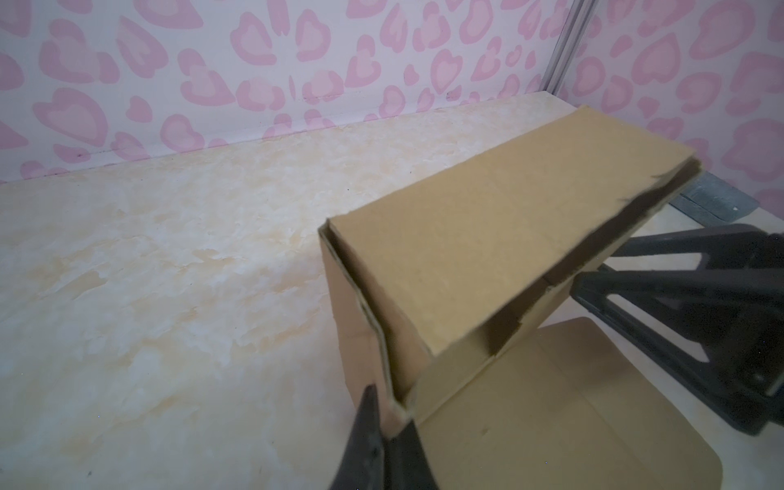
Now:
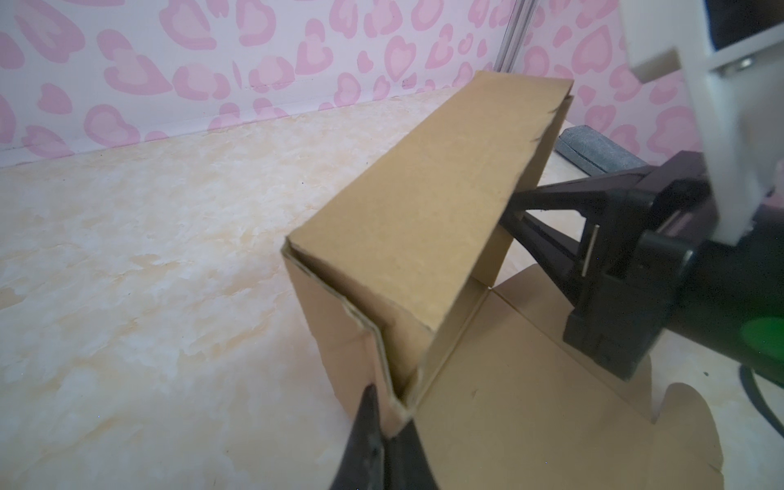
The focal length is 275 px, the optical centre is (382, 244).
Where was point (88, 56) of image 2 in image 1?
[170, 72]
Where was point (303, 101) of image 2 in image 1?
[350, 112]
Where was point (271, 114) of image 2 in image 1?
[320, 125]
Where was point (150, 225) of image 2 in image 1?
[211, 222]
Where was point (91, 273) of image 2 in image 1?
[160, 263]
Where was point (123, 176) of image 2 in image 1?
[189, 178]
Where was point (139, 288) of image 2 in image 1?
[199, 280]
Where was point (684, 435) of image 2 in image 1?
out of view
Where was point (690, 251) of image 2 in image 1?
moved
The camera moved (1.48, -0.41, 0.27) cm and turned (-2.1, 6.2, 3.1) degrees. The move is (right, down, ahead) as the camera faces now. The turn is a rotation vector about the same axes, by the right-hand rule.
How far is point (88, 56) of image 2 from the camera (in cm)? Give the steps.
Same point in image 1: (170, 72)
Lens distortion: small, but non-square pixels can throw off triangulation
Estimated depth: about 34.9 cm
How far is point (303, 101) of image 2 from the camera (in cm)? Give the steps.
Same point in image 1: (350, 112)
Lens distortion: small, but non-square pixels can throw off triangulation
Estimated depth: about 51.3 cm
